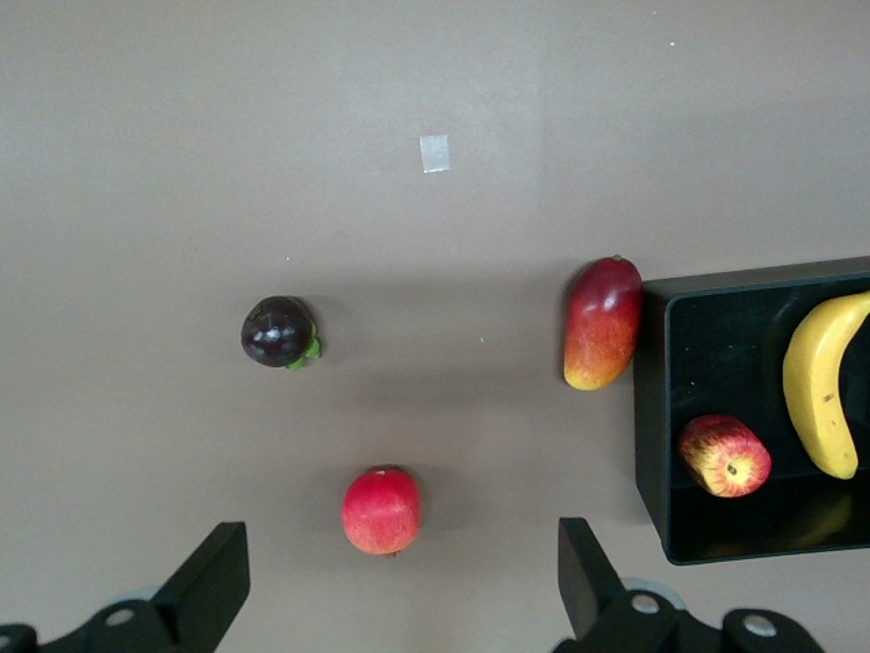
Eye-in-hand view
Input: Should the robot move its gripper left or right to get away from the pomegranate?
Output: Right.
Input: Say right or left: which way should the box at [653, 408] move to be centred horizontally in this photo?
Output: Left.
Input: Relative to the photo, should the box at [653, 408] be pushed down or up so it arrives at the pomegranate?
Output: Down.
